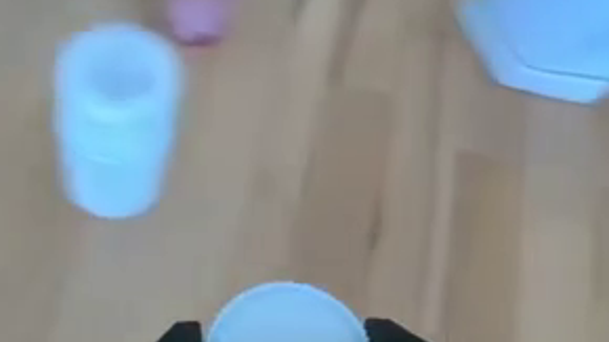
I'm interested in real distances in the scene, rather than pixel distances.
From the spot at pixel (129,319) to the spot at pixel (307,248) it is 19.7cm.
Measured from the camera, the farther of the spot at pixel (412,3) and the spot at pixel (99,89) is the spot at pixel (412,3).
The distance from the spot at pixel (87,252) to the spot at pixel (318,158) is 22.9cm.
